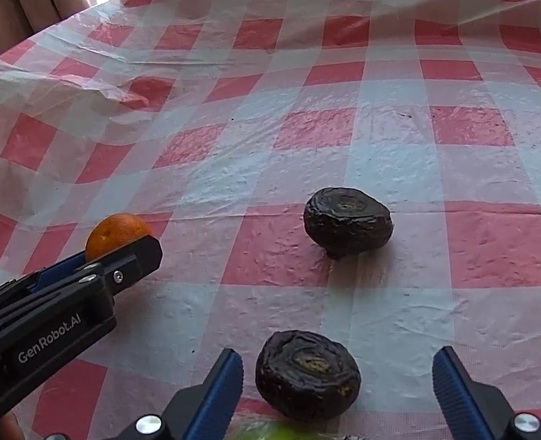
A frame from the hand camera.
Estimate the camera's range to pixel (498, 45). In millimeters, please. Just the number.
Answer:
319
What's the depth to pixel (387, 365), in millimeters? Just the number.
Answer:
123
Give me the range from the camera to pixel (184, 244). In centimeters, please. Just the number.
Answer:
21.0
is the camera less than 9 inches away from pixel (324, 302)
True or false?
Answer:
true
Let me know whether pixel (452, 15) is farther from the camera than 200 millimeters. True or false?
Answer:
true
